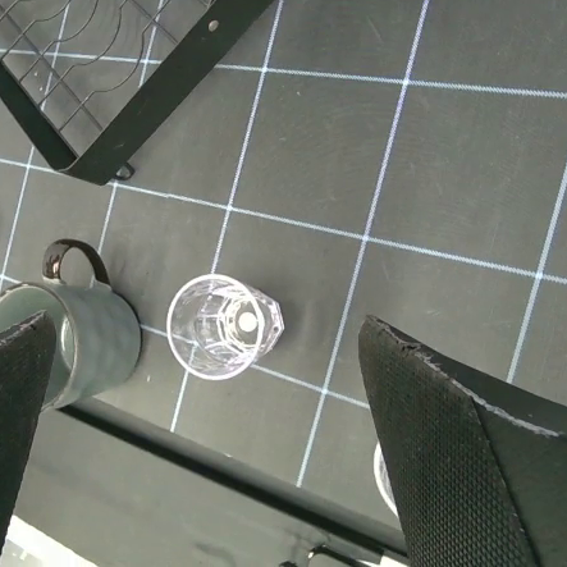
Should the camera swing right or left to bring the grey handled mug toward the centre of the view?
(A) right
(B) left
B
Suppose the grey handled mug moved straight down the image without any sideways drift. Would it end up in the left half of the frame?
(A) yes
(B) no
A
